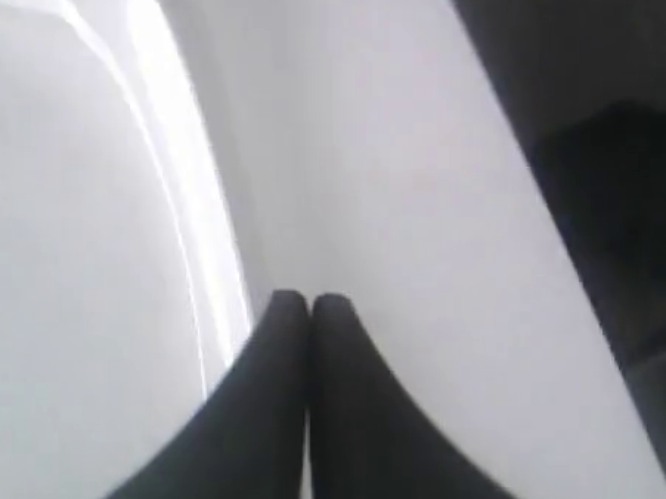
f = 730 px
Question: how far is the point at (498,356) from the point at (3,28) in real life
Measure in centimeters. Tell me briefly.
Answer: The estimated distance from the point at (498,356) to the point at (3,28) is 21.7 cm.

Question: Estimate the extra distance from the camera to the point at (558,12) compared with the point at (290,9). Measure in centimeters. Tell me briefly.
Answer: The depth of the point at (558,12) exceeds that of the point at (290,9) by 76.6 cm.

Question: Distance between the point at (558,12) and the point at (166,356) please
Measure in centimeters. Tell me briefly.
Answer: From the point at (558,12) to the point at (166,356) it is 96.2 cm.

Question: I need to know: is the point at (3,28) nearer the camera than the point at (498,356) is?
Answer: Yes.

